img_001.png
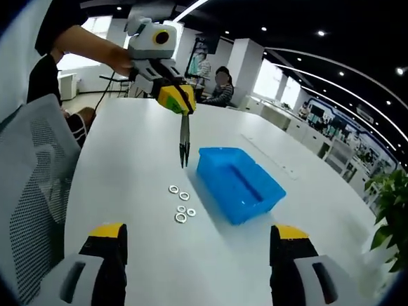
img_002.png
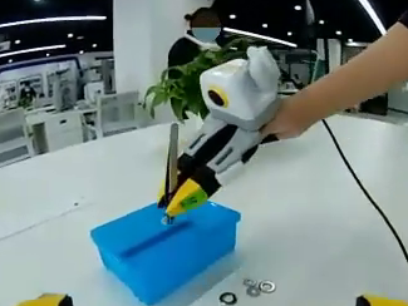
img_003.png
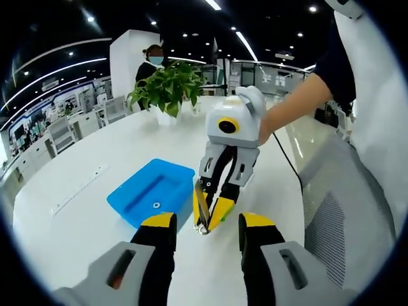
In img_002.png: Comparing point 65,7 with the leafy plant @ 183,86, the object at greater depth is point 65,7.
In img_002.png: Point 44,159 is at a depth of 85.5 centimetres.
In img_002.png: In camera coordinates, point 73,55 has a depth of 523.3 centimetres.
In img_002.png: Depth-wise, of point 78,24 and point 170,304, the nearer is point 170,304.
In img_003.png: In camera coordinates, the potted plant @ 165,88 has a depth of 50.7 centimetres.
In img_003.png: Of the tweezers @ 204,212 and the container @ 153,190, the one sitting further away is the container.
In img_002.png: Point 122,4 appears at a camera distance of 342.6 centimetres.
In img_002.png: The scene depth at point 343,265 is 28.9 centimetres.
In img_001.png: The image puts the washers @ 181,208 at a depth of 22.7 centimetres.
